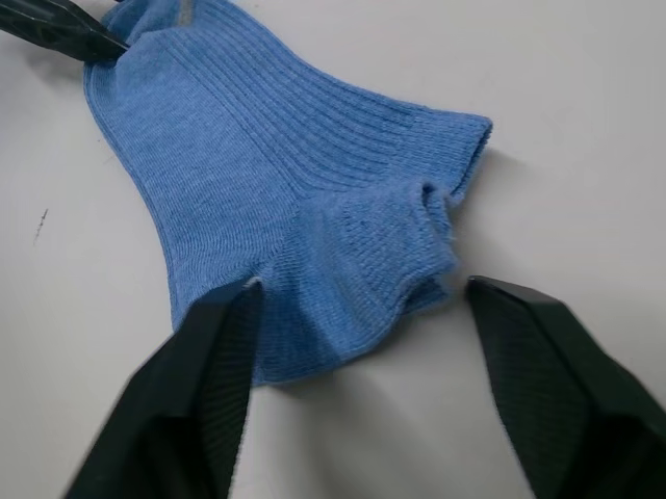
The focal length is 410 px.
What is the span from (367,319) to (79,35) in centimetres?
19.7

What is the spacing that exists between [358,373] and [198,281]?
57mm

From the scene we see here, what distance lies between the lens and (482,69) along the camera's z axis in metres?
0.129

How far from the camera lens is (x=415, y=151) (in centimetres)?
11.7

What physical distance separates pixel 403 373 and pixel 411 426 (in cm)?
1.2

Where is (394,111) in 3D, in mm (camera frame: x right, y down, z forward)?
(20, -43, 127)

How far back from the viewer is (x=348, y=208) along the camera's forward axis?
10.3 centimetres

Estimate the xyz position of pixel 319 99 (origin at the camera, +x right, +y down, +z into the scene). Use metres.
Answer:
(-0.004, -0.053, 0.143)

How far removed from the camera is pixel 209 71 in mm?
176

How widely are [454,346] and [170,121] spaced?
0.145 metres

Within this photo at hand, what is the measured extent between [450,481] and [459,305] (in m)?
0.039

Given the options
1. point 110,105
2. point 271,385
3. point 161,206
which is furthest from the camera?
point 110,105

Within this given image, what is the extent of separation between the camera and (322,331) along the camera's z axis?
0.107 meters

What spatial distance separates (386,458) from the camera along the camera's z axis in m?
0.093

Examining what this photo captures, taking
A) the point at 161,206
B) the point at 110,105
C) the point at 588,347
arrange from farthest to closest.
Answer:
the point at 110,105 → the point at 161,206 → the point at 588,347

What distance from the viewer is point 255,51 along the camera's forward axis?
0.551ft

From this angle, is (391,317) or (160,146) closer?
(391,317)

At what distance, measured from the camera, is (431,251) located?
9.0 cm

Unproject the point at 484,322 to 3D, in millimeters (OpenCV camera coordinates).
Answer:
(36, 17, 96)

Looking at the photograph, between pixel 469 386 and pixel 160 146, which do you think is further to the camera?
pixel 160 146

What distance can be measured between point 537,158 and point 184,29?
0.534ft

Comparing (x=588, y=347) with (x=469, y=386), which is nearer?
(x=588, y=347)

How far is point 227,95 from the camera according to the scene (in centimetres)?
16.5
